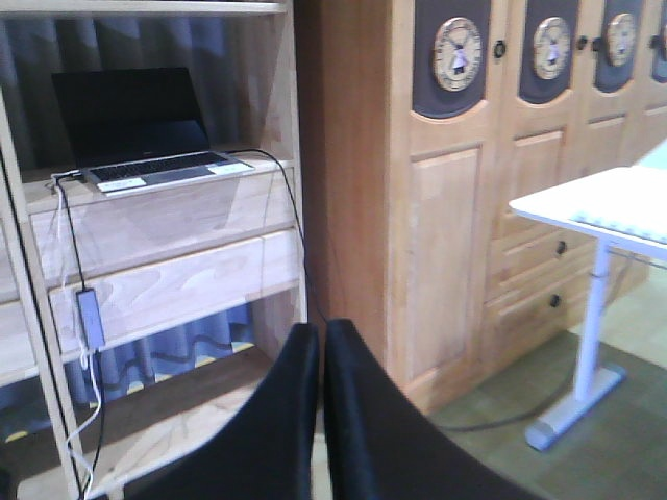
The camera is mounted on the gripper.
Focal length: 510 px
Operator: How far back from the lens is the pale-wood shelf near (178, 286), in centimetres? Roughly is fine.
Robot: 110
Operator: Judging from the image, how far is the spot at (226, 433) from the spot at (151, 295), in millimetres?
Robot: 1061
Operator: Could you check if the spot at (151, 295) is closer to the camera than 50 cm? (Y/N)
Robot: N
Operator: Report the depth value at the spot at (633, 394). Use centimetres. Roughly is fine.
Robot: 155
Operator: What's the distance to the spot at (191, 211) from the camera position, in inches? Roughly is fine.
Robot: 42
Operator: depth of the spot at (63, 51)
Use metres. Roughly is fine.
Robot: 1.18
